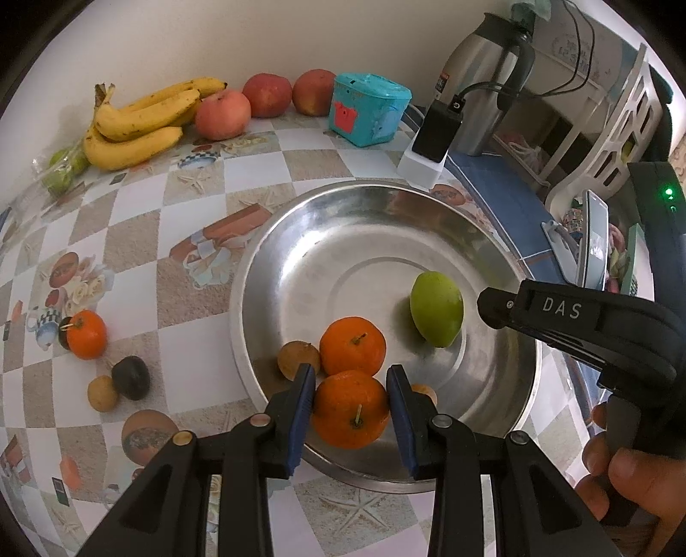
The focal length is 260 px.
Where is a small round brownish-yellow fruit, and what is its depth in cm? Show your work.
Pixel: (296, 352)
Opposite edges: (277, 365), (318, 352)
Size in the image = √((318 − 277)² + (365 − 352)²) = 43 px
True size ≈ 2.5 cm
Distance from the camera = focal length × true size ÷ size in the image = 260 × 2.5 ÷ 43 = 15.1 cm
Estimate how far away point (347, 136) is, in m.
0.29
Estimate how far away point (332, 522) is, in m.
0.12
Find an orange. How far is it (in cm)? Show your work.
Pixel: (351, 343)
Opposite edges: (320, 345), (385, 346)
Size in the image = √((385 − 320)² + (346 − 345)²) = 65 px
True size ≈ 3.8 cm
Distance from the camera = focal length × true size ÷ size in the image = 260 × 3.8 ÷ 65 = 15.2 cm
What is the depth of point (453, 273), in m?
0.22
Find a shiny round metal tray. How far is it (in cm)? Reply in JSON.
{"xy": [348, 248], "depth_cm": 21.2}
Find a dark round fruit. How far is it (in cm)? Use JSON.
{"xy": [129, 374], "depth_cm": 11.7}
